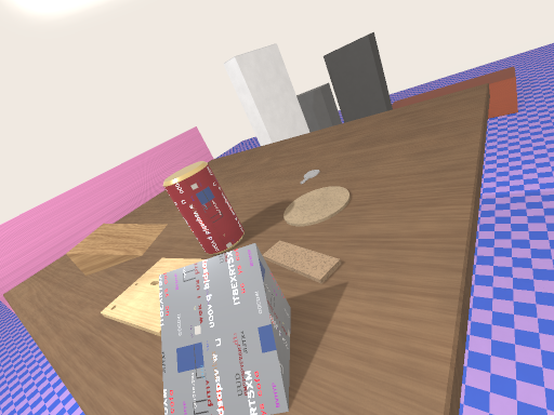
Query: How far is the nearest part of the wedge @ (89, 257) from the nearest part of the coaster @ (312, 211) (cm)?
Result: 29.4
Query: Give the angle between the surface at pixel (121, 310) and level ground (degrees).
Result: 0
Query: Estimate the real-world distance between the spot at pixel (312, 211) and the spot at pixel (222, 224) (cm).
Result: 12.5
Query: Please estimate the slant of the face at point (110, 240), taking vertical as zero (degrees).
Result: 67
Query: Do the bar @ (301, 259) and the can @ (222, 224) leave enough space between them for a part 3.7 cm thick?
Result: Yes
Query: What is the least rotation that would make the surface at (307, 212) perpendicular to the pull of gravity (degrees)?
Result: 0
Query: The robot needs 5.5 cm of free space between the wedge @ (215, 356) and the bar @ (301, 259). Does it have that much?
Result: No
